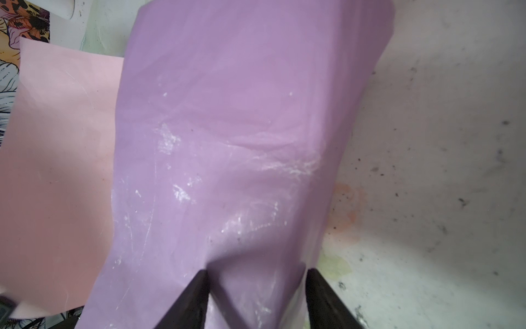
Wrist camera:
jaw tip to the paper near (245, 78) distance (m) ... 0.088
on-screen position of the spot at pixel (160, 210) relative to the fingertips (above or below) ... above
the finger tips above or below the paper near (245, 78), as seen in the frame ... below
